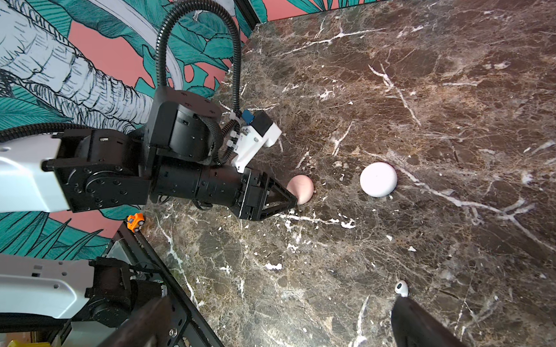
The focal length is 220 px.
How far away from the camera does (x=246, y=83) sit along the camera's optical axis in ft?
2.113

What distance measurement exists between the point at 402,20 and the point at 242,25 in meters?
0.531

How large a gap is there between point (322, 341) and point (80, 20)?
742mm

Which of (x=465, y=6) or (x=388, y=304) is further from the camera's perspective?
(x=465, y=6)

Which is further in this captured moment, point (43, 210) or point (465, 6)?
point (465, 6)

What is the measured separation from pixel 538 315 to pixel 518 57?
1.015 feet

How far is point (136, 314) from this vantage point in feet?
0.256

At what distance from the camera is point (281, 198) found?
0.369m

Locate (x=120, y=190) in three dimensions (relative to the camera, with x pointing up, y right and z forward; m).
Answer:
(-0.016, -0.158, 0.223)

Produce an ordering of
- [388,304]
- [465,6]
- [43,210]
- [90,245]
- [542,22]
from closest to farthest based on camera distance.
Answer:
1. [43,210]
2. [388,304]
3. [542,22]
4. [465,6]
5. [90,245]

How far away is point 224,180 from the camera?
0.295 m

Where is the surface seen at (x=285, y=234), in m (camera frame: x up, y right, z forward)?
(-0.098, 0.013, 0.376)

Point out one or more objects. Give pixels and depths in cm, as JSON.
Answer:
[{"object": "earbud", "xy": [402, 288], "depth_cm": 25.7}, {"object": "small orange toy car", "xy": [135, 221], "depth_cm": 59.7}]

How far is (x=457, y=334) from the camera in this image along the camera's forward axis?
0.737 ft

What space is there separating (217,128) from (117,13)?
1.732 feet

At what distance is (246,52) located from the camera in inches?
28.49

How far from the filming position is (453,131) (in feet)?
1.024

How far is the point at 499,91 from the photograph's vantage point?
30.5 centimetres
